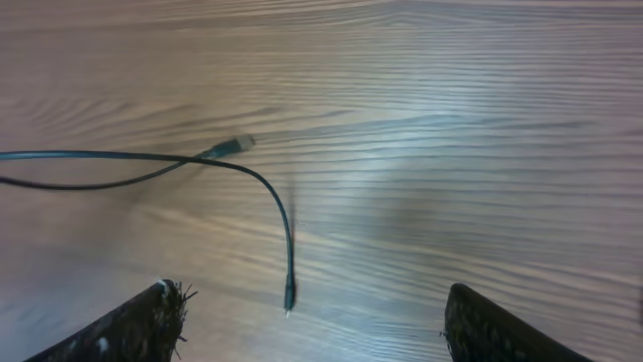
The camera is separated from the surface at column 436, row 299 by 0.293 metres.
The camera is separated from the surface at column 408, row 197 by 0.297 metres.
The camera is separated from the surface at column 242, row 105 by 0.341 metres.
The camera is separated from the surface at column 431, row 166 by 0.291 metres.
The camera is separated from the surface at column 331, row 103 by 0.315 metres.
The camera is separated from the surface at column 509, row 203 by 0.274 metres.
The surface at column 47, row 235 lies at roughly 0.424 metres from the camera.
